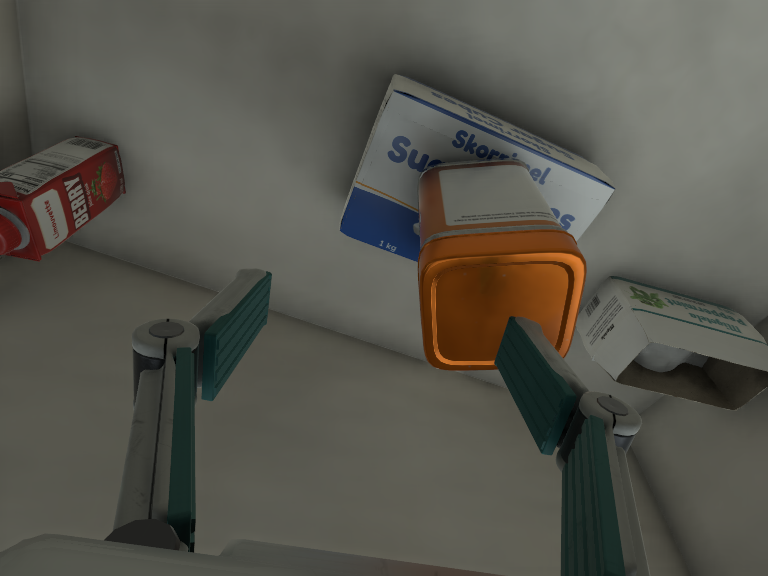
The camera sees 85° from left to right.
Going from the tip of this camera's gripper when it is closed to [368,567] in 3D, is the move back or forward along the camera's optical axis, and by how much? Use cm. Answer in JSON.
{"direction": "back", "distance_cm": 11.8}

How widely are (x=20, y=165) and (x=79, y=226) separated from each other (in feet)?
0.165

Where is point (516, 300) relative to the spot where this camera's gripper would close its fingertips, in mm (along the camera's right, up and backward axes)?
(62, 12, -29)

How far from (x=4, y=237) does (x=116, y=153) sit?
116 millimetres

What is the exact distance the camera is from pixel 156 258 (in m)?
0.405

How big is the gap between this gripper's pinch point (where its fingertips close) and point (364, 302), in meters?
0.254

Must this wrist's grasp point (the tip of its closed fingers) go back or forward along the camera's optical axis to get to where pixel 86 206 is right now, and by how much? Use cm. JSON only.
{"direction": "forward", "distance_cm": 14.1}

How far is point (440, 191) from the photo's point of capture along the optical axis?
0.246m

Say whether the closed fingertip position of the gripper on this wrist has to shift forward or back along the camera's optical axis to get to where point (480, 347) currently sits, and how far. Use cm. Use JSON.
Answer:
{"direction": "forward", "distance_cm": 4.9}

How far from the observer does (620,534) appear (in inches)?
3.25

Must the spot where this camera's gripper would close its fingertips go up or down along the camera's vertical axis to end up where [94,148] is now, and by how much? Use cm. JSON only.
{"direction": "up", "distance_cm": 12.6}

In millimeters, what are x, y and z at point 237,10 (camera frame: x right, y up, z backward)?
(-98, 185, -279)

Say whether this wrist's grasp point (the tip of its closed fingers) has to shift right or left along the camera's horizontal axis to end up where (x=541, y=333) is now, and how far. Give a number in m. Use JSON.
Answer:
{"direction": "right", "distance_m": 0.063}

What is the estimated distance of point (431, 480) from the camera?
1.179 feet

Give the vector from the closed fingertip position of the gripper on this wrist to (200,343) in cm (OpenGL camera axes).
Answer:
(-5.8, 0.1, 4.3)

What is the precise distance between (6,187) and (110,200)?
85 millimetres

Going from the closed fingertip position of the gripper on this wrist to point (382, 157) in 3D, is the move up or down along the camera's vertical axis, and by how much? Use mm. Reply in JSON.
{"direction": "up", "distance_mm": 105}

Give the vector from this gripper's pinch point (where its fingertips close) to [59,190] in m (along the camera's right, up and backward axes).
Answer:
(-0.220, 0.084, -0.111)

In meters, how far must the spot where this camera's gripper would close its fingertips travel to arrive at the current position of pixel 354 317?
0.268

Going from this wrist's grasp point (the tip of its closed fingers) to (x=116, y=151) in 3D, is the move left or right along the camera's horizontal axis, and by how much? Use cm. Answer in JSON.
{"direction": "left", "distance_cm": 21.7}
